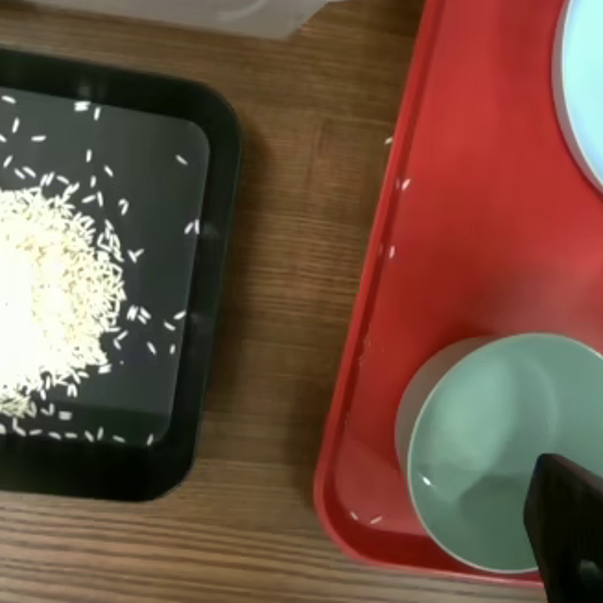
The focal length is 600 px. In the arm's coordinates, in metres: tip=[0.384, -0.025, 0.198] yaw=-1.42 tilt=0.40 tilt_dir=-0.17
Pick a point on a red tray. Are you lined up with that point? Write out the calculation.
Red tray: pixel (506, 255)
Going straight down, the gripper lands at: (185, 307)
Gap right in the image ≈ 0.172 m
Gap up in the image ≈ 0.026 m
Image right, in the arm's axes = (cos(yaw), sin(yaw)) = (cos(-1.42), sin(-1.42)) = (0.150, -0.989)
Image up, in the arm's axes = (-sin(yaw), cos(yaw)) = (0.989, 0.150)
Move = gap right * image right + gap up * image up = 0.172 * (0.150, -0.989) + 0.026 * (0.989, 0.150) = (0.052, -0.166) m
New position = tip + move = (0.384, -0.025) + (0.052, -0.166) = (0.436, -0.191) m
Length of the move = sqrt(0.052^2 + (-0.166)^2) = 0.174 m
Lined up (within 0.02 m)? 0.174 >= 0.02, so no
